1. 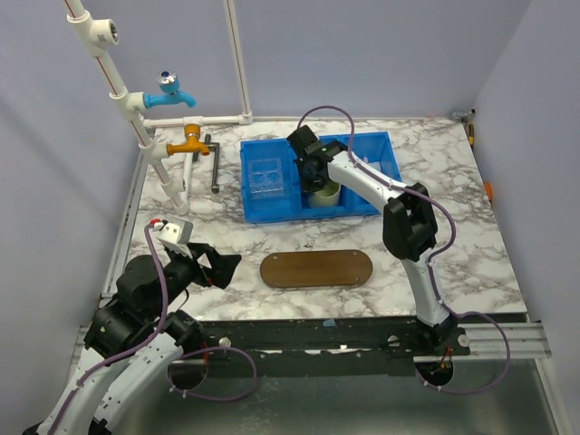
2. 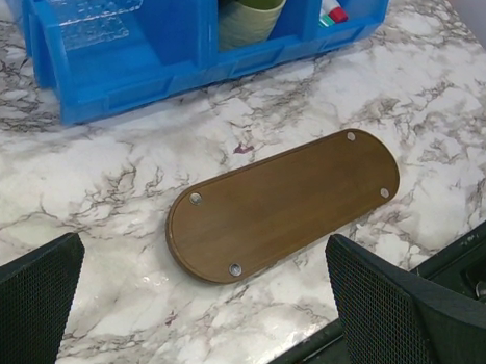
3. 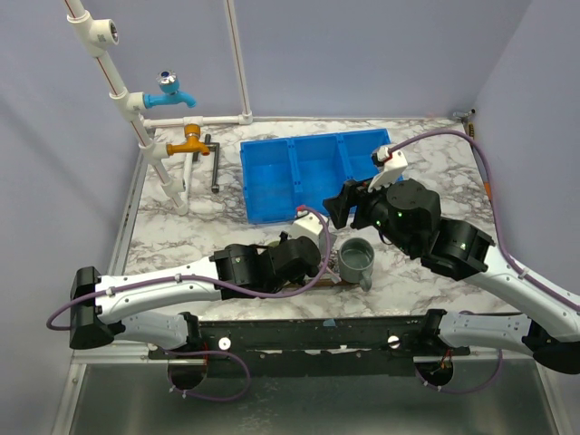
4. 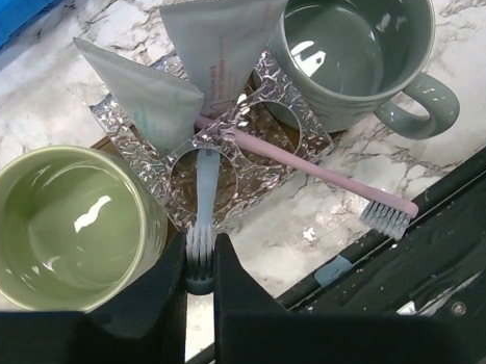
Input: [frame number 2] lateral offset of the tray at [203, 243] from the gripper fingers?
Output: Left 0.010m
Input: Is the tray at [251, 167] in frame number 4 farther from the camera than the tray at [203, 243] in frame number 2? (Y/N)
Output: N
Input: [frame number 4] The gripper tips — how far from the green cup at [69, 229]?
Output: Around 0.180m
